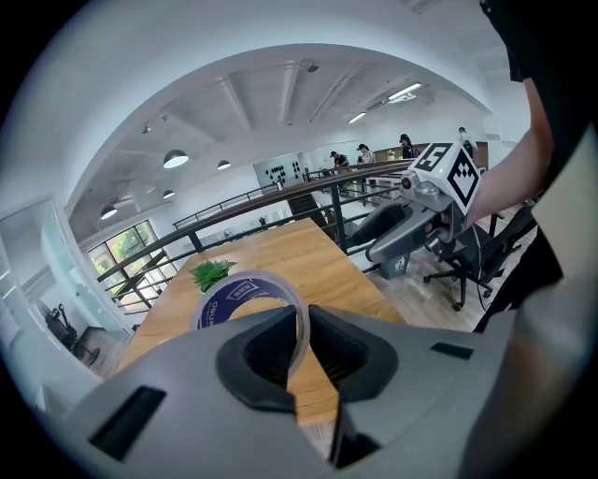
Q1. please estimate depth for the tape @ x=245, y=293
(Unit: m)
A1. It's 0.13 meters away.

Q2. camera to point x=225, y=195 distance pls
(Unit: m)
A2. Approximately 5.42 meters.

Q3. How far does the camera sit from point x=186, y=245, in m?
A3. 5.61 meters from the camera.

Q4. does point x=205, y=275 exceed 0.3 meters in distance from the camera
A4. yes

